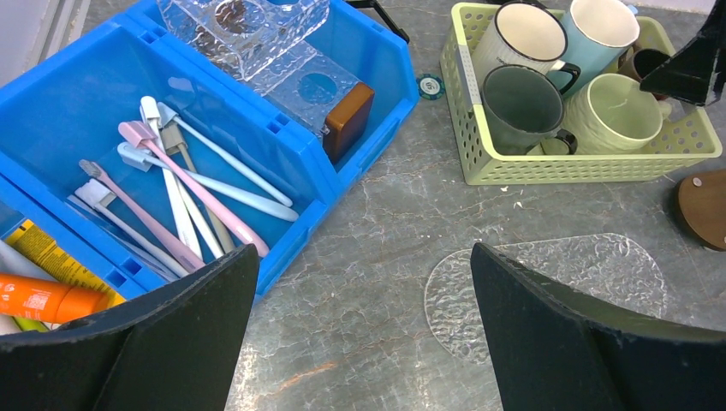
How far laterally do the gripper fingers have to travel to be aligned with the orange toothpaste tube? Use cm. Just the number. Count right as positive. -23.5
What distance is the blue bin located at <351, 38> from the robot's fingertips? Use cm. Just the number. 29.7
Approach-axis distance from fingertips to the small brown box located at <346, 120>, please. Use cm. Just the number. 20.5
Looking down the gripper's axis, how far ahead of the tips is the orange toothpaste tube? Use cm. Just the number. 3.8
aligned with the small brown box located at <346, 120> within 4 cm? (yes/no) no
